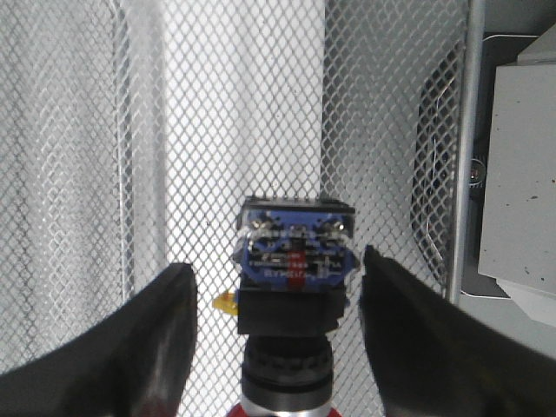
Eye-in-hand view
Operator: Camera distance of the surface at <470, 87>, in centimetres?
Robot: Approx. 22.1 cm.
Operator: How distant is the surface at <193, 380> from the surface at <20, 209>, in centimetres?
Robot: Approx. 14.8 cm.
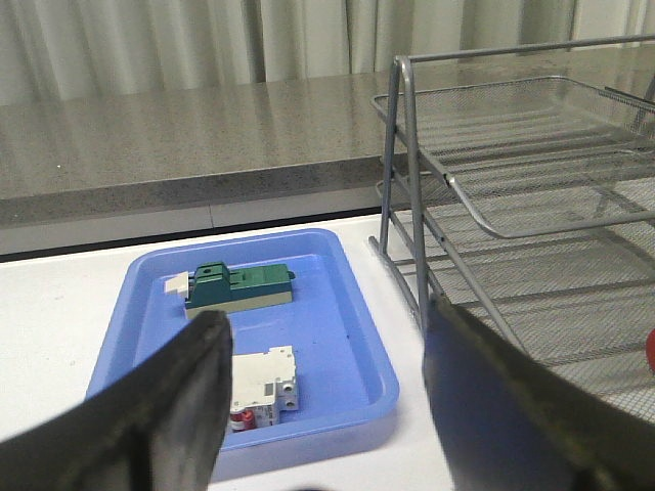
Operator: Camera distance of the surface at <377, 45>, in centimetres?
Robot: Approx. 137.4 cm.
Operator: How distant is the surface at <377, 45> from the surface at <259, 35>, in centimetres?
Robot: Approx. 31.8 cm.
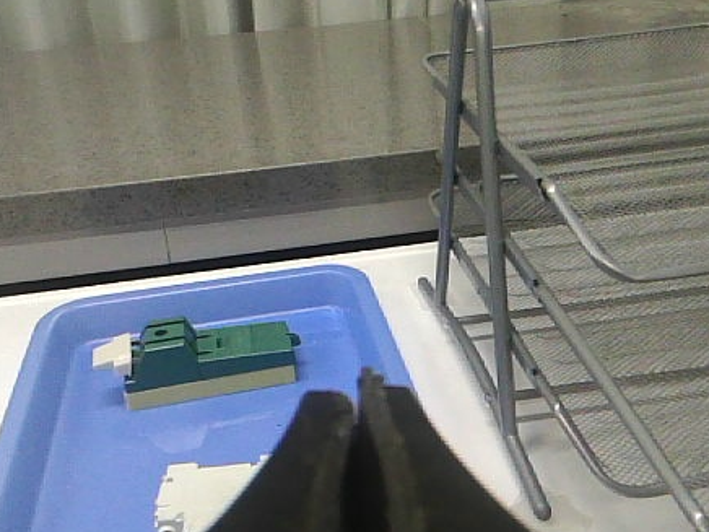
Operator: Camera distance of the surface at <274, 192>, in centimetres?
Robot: Approx. 73.1 cm.
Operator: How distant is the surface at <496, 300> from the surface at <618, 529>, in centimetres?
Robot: Approx. 14.4 cm.
